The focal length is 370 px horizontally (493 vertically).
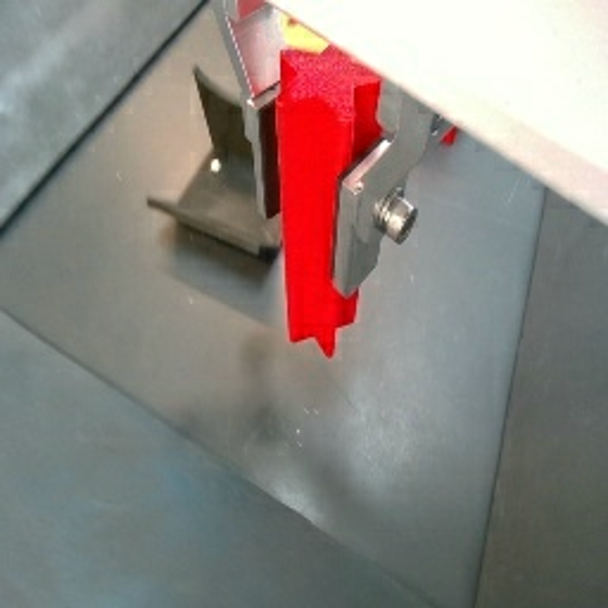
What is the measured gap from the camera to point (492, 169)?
359mm

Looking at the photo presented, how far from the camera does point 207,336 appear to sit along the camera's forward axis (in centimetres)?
31.6

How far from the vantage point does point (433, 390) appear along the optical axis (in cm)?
27.5

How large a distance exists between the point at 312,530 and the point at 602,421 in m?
0.175

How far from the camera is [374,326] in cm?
30.2

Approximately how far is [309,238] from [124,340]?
243 mm

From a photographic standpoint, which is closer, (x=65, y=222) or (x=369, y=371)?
(x=369, y=371)

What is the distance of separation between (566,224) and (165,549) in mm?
339

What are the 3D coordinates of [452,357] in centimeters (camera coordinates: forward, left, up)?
(28.4, -12.0, -3.1)

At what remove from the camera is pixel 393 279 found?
1.047ft

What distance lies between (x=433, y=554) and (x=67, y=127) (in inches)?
19.64

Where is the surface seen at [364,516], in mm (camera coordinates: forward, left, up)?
(245, -45, -106)

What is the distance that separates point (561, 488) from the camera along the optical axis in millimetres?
206

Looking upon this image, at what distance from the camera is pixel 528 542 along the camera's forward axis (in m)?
0.206

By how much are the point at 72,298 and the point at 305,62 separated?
322 mm

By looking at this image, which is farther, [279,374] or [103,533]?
[279,374]

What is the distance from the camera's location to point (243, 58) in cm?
12.0

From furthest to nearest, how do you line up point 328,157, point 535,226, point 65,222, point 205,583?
point 65,222 > point 535,226 > point 205,583 > point 328,157

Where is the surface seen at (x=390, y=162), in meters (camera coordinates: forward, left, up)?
(0.100, -0.025, 0.029)

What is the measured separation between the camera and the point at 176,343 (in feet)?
1.037

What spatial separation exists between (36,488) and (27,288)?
0.216 metres

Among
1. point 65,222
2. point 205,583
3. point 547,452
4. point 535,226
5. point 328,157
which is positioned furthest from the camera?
point 65,222
